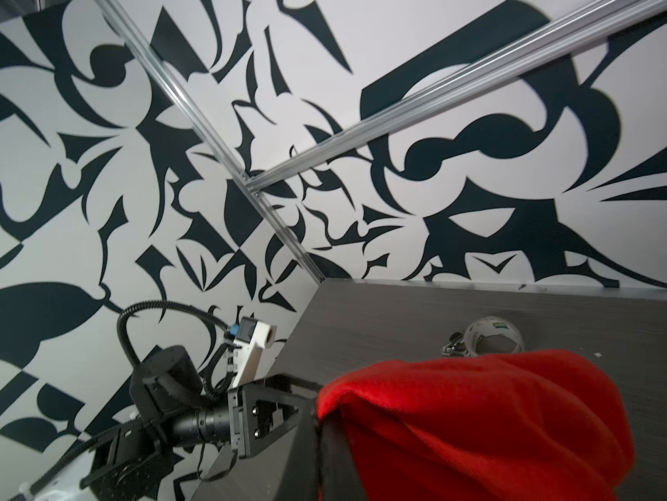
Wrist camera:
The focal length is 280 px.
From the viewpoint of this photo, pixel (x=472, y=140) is 18.8 in away.
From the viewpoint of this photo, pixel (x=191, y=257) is 30.0 in away.
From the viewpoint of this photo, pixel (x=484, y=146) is 18.7 in away.
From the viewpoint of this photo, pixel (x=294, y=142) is 26.3 in away.
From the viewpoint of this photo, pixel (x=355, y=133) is 20.8 in away.
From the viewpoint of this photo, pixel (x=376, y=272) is 34.2 in away.
